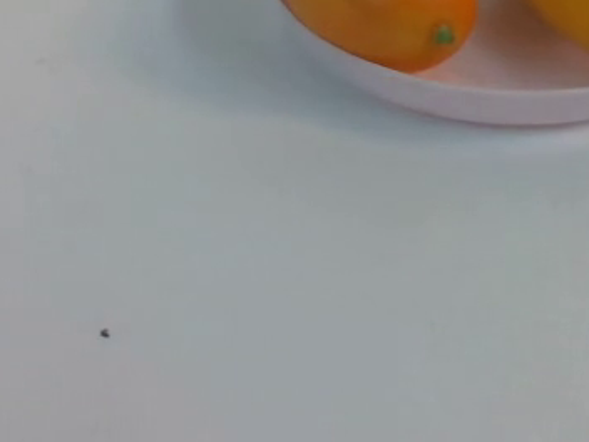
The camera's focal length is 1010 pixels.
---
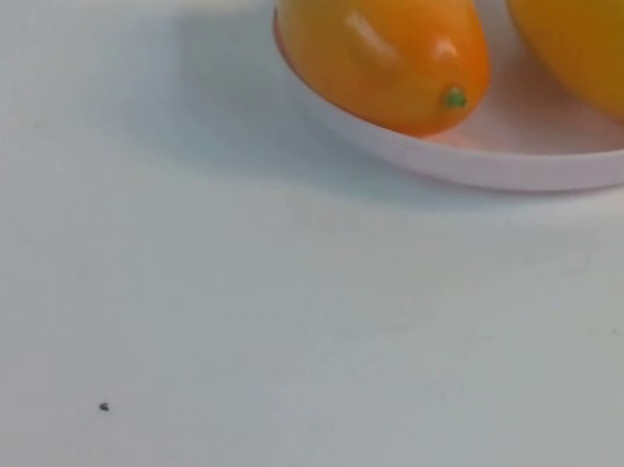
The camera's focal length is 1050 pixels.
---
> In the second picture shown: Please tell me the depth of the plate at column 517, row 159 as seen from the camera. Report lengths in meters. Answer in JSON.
{"value_m": 0.333}
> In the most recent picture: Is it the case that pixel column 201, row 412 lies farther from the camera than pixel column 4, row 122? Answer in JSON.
{"value": false}
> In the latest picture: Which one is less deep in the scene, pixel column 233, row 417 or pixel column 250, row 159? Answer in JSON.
{"value": "pixel column 233, row 417"}
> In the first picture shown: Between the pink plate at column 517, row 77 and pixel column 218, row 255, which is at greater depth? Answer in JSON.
{"value": "pink plate at column 517, row 77"}
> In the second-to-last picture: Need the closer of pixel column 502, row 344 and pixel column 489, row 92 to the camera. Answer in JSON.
{"value": "pixel column 502, row 344"}
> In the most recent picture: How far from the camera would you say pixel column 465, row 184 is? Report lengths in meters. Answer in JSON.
{"value_m": 0.355}
